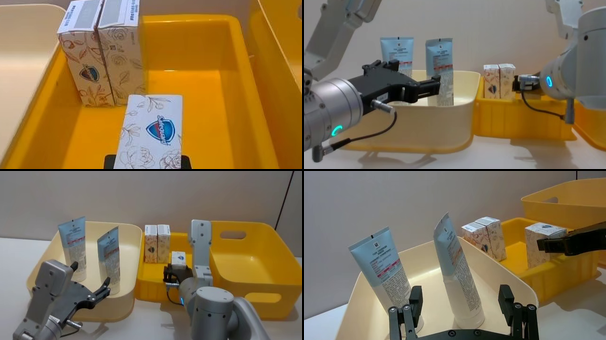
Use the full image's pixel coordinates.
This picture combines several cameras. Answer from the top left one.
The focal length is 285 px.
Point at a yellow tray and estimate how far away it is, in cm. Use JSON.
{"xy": [215, 116], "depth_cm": 29.4}
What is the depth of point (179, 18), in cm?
30.3
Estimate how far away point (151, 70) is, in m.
0.350
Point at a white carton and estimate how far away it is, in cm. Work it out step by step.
Position in the image: (151, 141)
Opposite edges: (116, 158), (180, 159)
Apparent size = sqrt((180 - 116)^2 + (159 - 158)^2) = 64 px
Real size: about 3.4 cm
Distance = focal length * real size / apparent size = 285 * 3.4 / 64 = 15.1 cm
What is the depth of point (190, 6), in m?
0.324
